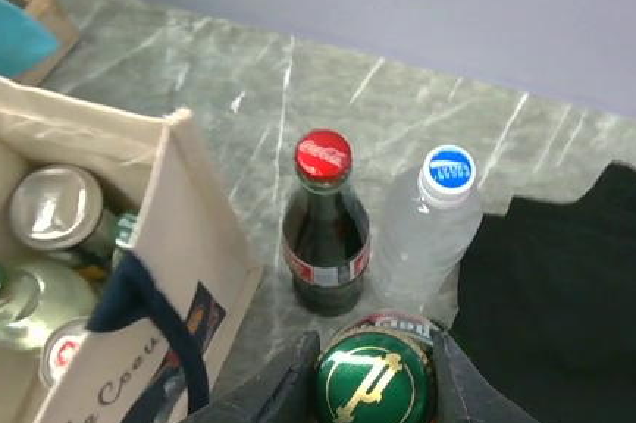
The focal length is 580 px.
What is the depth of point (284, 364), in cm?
11.8
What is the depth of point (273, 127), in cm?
54.7
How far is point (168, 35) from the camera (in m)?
0.562
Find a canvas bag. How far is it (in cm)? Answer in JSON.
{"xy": [187, 279], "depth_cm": 31.6}
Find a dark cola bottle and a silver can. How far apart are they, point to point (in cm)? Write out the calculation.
Dark cola bottle: pixel (323, 219), depth ≈ 31.9 cm
Silver can: pixel (59, 216), depth ≈ 35.1 cm
Difference across the image ≈ 16.6 cm
Depth difference = 35.1 − 31.9 = 3.2 cm
Straight-line distance = √(difference across the image² + depth difference²) = √(16.6² + 3.2²) = 16.9 cm
